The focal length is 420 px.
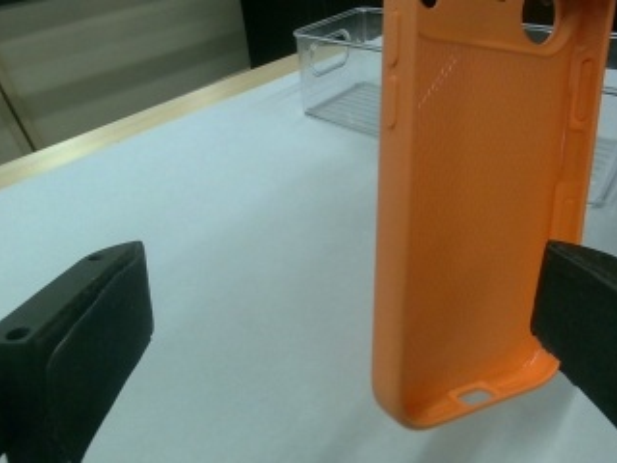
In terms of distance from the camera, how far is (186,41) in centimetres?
155.9

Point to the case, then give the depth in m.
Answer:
(475,211), 0.125 m

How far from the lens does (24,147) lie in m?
1.299

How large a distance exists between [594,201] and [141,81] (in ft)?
5.102

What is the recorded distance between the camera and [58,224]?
286 mm

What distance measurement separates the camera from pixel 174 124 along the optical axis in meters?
0.399

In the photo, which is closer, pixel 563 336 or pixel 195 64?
pixel 563 336

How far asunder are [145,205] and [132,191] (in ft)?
0.085

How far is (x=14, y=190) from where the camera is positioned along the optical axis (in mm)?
326

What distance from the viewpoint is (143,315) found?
8.6cm

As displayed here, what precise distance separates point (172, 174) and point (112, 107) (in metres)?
1.332

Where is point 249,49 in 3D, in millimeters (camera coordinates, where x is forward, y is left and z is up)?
(1402, 199, 614)

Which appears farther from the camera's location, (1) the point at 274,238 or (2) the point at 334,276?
(1) the point at 274,238

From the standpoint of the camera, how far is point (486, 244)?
12.9 cm

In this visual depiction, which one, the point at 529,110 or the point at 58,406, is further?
the point at 529,110

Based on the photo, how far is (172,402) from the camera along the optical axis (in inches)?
7.08

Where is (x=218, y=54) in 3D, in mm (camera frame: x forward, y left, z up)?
(1688, 365, 717)

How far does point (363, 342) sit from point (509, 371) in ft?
0.232
